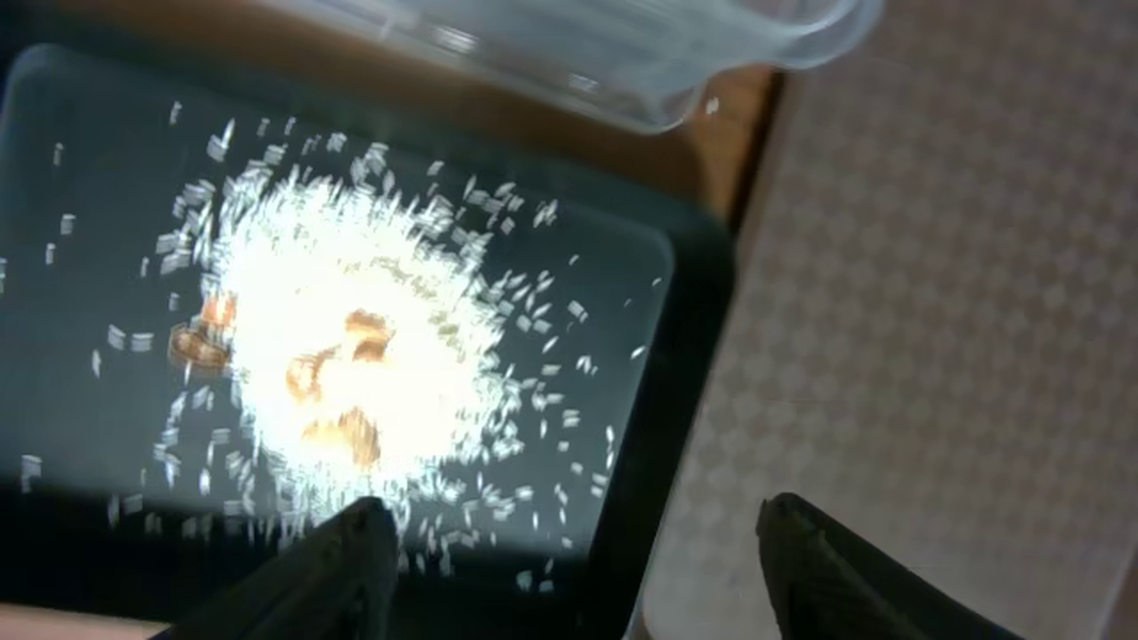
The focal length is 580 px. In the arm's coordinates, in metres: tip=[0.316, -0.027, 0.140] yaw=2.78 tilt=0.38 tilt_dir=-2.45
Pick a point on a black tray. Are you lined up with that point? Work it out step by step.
Black tray: at (89, 104)
Going straight down, the gripper lands at: (501, 359)
Offset right in the image ~ -0.142 m
Offset up in the image ~ 0.094 m
Image right, in the arm's axes = (cos(yaw), sin(yaw)) = (cos(2.78), sin(2.78)) = (-0.935, 0.354)
Image up, in the arm's axes = (-sin(yaw), cos(yaw)) = (-0.354, -0.935)
Move = offset right * image right + offset up * image up = -0.142 * (-0.935, 0.354) + 0.094 * (-0.354, -0.935) = (0.099, -0.138) m
Goal = tip + move = (0.316, -0.027) + (0.099, -0.138) = (0.415, -0.165) m
Distance to move = sqrt(0.099**2 + (-0.138)**2) = 0.170 m
Lined up (within 0.02 m)? 0.170 >= 0.02, so no
